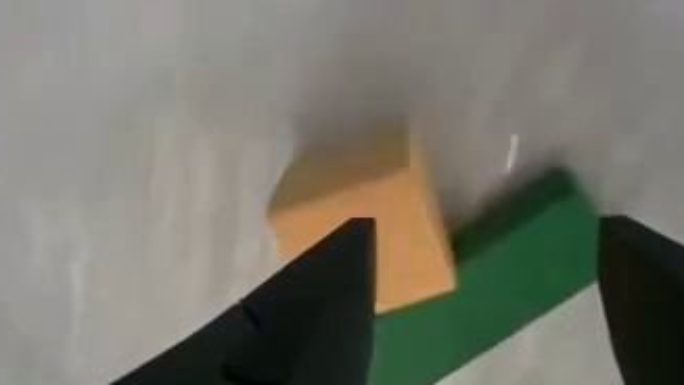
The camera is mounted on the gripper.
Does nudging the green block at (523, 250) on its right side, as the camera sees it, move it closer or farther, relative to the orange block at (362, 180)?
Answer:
closer
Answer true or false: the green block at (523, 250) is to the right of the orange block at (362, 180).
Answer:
true
